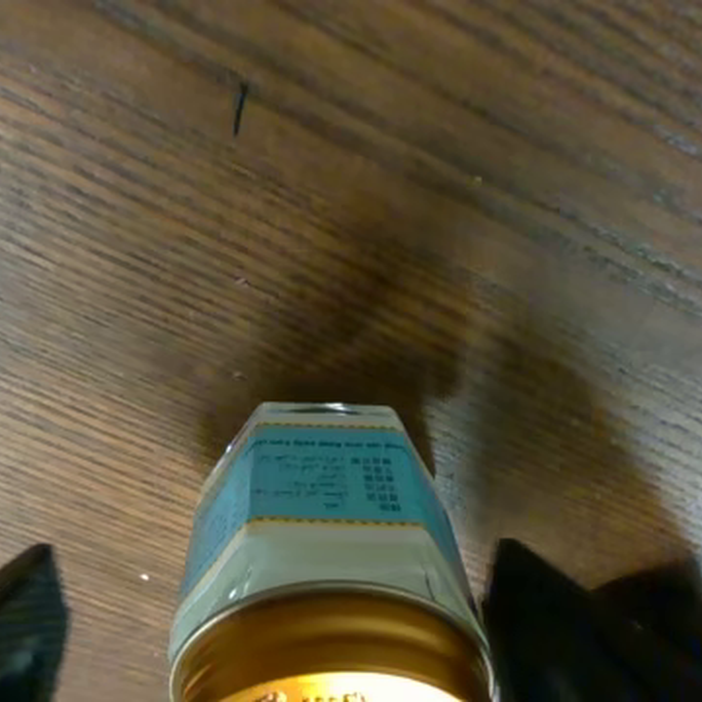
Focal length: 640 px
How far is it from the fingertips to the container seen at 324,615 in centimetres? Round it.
3
